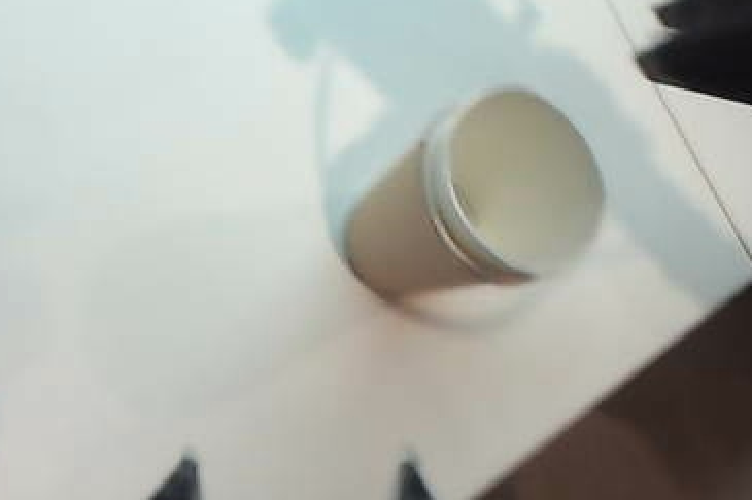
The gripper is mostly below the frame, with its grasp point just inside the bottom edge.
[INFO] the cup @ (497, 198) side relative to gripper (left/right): right
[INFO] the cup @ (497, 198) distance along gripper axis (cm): 28
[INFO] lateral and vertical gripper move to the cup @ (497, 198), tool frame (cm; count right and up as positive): (5, -15)
